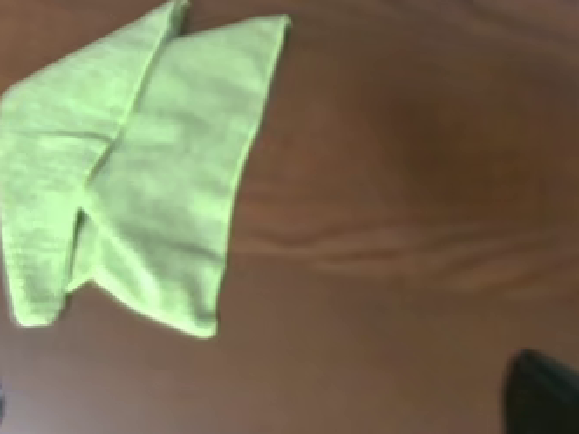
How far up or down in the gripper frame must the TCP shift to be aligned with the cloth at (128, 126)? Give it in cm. 7.3 cm down
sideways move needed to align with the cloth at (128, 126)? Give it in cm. 9.5 cm to the left
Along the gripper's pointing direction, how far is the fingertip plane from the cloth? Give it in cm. about 35.7 cm
